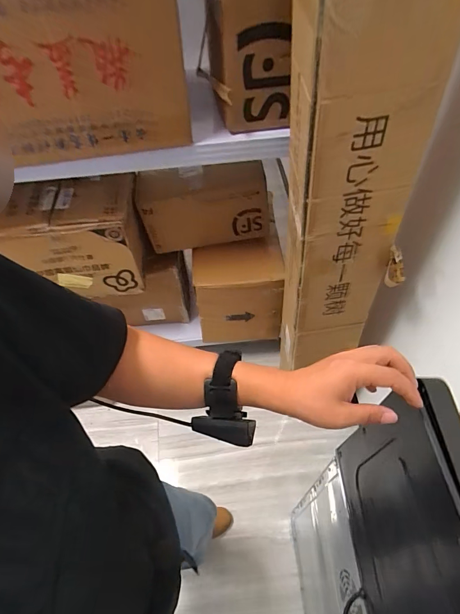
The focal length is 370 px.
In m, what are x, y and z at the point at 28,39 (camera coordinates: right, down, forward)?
(-0.343, -0.442, 0.705)

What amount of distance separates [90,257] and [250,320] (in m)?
0.587

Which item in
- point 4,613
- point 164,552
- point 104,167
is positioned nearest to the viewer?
point 4,613

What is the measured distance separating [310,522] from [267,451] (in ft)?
0.983

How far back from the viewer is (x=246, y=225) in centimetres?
124.9

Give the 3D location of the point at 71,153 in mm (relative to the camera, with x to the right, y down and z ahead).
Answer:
(-340, -317, 852)

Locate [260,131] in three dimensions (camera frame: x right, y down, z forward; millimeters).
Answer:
(74, -392, 923)

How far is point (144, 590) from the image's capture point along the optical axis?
1.050 ft

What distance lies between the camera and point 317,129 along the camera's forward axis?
60.7cm

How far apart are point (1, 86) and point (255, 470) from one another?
1.264m

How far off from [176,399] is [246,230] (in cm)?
93.7

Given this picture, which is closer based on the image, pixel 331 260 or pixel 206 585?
pixel 331 260

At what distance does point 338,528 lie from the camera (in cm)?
106.7

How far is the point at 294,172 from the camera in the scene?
76.0 centimetres

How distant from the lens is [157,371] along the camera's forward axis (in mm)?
402

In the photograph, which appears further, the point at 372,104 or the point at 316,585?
the point at 316,585

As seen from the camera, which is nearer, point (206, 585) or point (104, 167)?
point (104, 167)

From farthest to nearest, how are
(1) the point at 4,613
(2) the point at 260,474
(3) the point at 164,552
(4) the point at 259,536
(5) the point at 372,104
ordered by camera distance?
(2) the point at 260,474 > (4) the point at 259,536 > (5) the point at 372,104 > (3) the point at 164,552 > (1) the point at 4,613

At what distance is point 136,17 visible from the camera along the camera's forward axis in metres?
0.738

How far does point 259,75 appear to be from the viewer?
2.762ft

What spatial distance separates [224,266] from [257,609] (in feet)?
3.622

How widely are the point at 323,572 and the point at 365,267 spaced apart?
93.4cm

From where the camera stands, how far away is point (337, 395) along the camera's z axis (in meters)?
0.340
